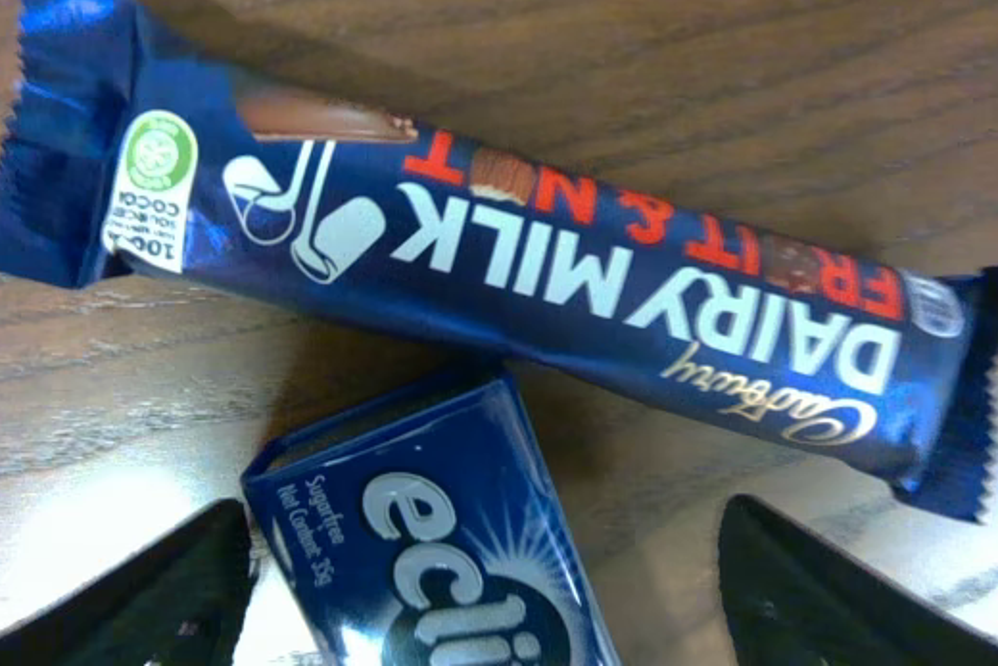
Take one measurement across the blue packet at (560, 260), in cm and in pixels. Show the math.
True size: about 13.6 cm
Opposite edges: (11, 118), (989, 371)
Size in pixels = sqrt((989 - 11)^2 + (371 - 118)^2) = 1010 px
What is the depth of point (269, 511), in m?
0.081
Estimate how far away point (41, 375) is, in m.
0.096
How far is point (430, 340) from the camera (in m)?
0.086
